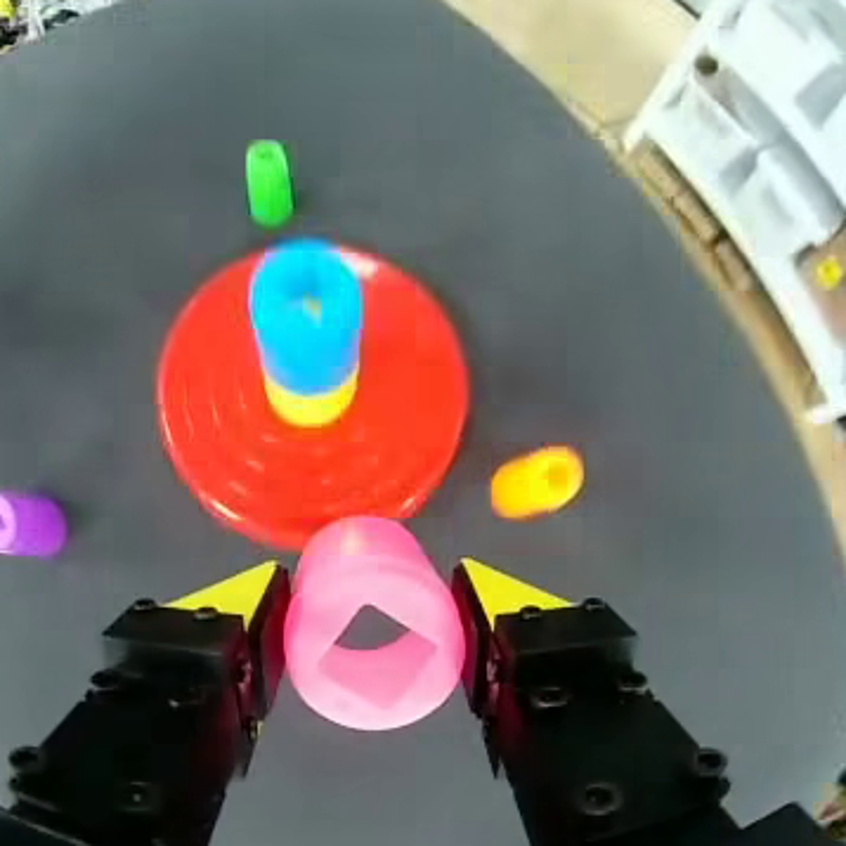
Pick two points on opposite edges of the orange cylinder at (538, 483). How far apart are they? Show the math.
Real size: about 3.1 cm
Opposite edges: (528, 454), (548, 513)
Size in the image = sqrt((548 - 528)^2 + (513 - 454)^2) = 62 px
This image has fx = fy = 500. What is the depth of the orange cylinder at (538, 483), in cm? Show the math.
Distance = focal length * real size / size in the image = 500 * 3.1 / 62 = 25.0 cm
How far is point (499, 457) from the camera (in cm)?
29.0
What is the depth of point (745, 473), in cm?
30.9
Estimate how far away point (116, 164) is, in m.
0.315
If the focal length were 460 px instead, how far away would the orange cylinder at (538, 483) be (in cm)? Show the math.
Distance = focal length * real size / size in the image = 460 * 3.1 / 62 = 23.0 cm
